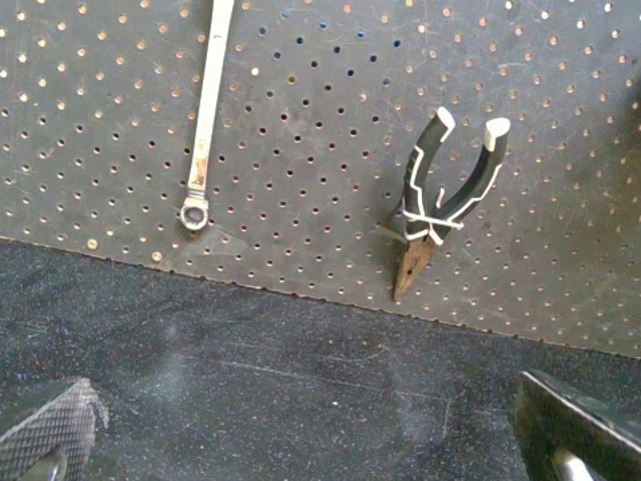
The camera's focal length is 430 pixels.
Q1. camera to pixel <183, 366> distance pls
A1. 28.0 centimeters

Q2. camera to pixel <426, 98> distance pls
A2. 31.2 centimeters

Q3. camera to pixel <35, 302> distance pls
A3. 29.0 centimeters

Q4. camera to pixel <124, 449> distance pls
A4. 22.4 centimeters

